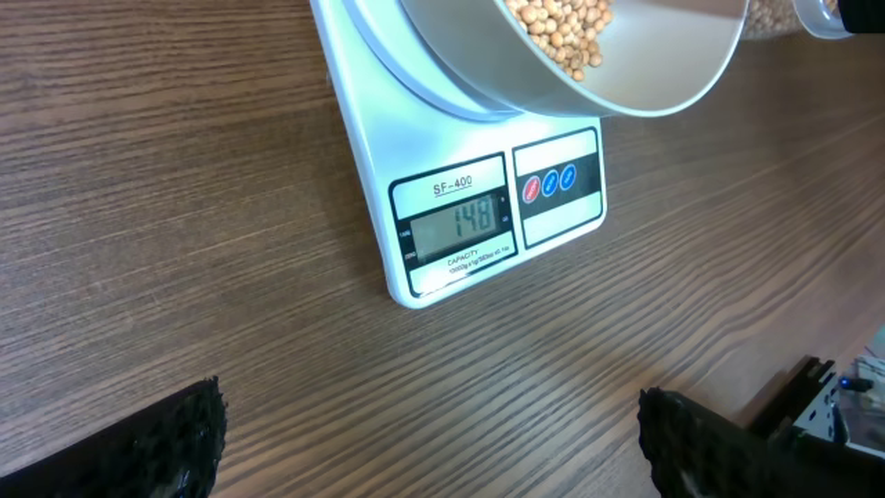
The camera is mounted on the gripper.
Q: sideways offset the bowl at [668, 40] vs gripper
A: right: 10.2 centimeters
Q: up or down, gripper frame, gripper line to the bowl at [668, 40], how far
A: up: 6.9 centimeters
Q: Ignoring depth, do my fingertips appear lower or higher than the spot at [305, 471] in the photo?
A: higher
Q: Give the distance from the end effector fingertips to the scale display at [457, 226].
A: 12.7 centimeters
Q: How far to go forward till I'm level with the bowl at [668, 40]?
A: 15.2 centimeters
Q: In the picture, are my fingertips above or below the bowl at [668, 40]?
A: below
